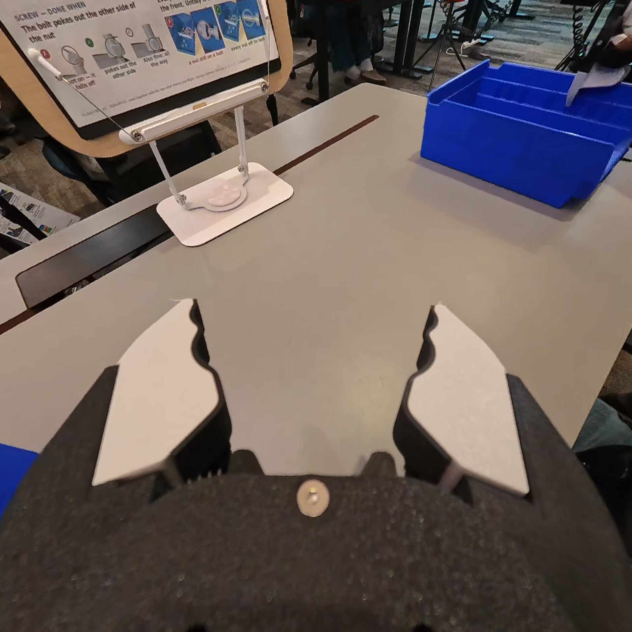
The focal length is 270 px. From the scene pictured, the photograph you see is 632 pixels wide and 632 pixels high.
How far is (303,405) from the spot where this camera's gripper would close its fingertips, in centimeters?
18.1

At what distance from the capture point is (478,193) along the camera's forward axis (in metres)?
0.46

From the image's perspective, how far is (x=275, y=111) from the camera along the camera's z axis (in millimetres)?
1158

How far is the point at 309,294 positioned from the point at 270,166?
0.35m

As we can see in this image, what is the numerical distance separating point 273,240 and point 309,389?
0.25m

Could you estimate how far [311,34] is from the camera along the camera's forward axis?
2309 millimetres

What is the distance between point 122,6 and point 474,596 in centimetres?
48.3

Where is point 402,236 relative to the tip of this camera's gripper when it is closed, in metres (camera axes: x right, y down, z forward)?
(0.138, -0.116, 0.275)

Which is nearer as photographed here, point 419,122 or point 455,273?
point 455,273

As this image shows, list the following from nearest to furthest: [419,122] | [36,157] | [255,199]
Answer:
[255,199] → [419,122] → [36,157]

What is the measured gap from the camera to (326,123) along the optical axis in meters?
0.65

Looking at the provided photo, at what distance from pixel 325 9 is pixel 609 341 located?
273.0 centimetres

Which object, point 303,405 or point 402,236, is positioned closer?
point 303,405

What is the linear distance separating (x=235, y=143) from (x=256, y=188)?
206.5cm

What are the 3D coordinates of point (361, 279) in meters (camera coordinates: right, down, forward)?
(0.065, -0.052, 0.378)

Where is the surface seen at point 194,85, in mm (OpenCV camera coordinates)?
(-156, -294, 339)

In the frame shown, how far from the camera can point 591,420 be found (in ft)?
1.29

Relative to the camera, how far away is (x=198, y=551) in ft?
0.14

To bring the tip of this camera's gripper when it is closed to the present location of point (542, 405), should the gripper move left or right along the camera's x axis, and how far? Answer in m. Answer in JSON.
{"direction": "right", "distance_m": 0.234}

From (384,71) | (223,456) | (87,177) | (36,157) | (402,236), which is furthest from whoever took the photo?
(384,71)

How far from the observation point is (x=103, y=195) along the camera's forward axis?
1.08 m

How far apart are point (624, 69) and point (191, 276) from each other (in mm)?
738

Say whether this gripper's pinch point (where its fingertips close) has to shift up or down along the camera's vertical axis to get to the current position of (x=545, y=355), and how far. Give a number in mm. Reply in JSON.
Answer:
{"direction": "down", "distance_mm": 54}

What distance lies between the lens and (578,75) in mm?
434

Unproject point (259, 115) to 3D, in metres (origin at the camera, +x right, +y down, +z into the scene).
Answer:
(-0.519, -1.833, 2.423)

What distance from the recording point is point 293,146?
23.49 inches

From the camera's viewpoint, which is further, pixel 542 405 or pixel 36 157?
pixel 36 157
